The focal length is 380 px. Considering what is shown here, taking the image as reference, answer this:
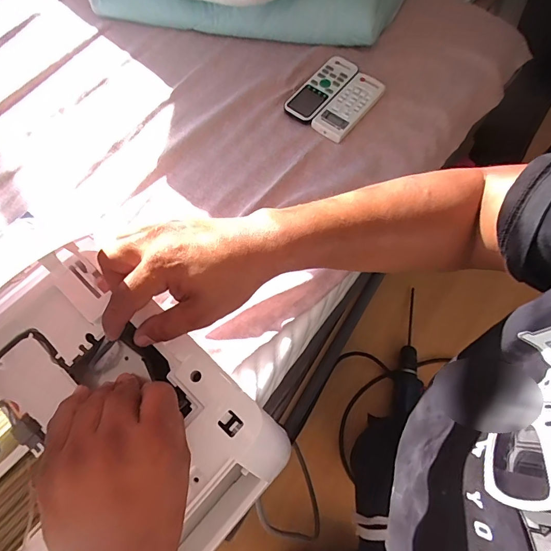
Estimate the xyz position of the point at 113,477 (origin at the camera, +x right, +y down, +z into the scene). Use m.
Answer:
(-0.090, 0.111, 0.207)

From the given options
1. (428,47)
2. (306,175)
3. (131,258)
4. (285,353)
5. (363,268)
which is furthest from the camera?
(428,47)

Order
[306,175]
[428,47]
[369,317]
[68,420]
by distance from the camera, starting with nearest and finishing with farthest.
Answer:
1. [68,420]
2. [306,175]
3. [428,47]
4. [369,317]

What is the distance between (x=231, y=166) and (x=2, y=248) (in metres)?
0.356

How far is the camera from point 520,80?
0.818 metres

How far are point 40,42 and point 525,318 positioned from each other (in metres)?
0.874

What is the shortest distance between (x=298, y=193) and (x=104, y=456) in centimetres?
44.1

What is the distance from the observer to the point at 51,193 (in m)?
0.567

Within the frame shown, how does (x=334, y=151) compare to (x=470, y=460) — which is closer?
(x=470, y=460)

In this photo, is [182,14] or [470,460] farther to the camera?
[182,14]

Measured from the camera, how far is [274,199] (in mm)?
566

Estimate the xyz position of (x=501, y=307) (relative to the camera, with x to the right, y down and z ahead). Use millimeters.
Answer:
(555, 78, 977)

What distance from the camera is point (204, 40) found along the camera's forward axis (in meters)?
0.670

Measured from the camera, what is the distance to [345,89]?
2.058 feet

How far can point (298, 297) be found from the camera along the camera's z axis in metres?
0.518

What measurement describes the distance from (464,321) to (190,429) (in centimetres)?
90.3

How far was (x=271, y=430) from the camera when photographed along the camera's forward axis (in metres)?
0.346

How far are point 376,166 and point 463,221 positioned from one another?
26.8 cm

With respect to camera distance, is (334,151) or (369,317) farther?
(369,317)

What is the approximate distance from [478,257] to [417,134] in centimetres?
31.6

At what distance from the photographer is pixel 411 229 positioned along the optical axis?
35.1cm

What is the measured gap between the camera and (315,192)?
1.889ft

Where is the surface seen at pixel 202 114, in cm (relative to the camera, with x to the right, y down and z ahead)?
(-12.1, -26.6, 62.0)
